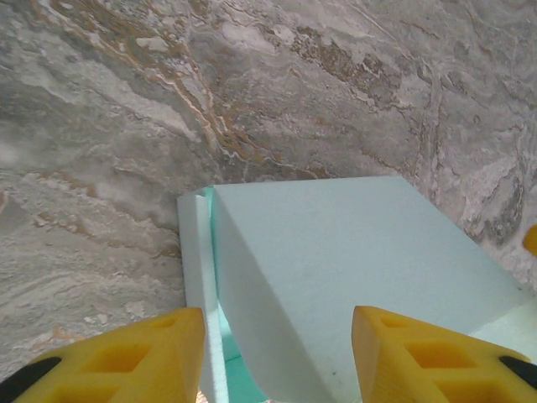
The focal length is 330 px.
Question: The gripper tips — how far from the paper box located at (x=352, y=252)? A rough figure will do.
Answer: about 0.07 meters

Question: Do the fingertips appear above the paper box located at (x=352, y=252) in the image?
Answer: no

